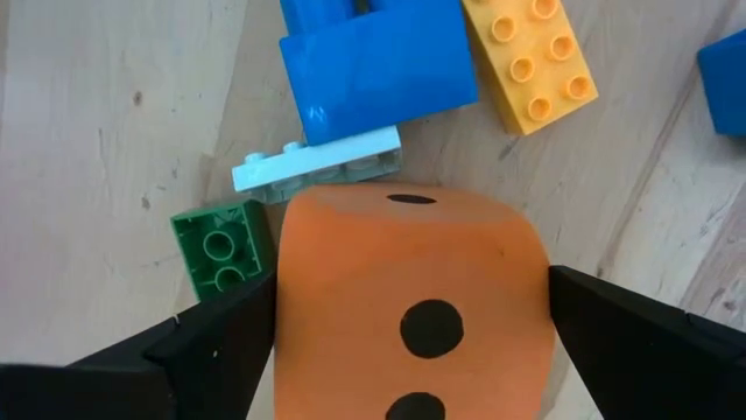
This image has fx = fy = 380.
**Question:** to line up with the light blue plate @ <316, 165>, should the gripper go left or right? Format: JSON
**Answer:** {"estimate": "left"}

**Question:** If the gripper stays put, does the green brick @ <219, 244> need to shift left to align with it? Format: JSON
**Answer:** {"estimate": false}

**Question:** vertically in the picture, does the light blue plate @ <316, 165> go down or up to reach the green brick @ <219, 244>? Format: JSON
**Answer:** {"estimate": "down"}

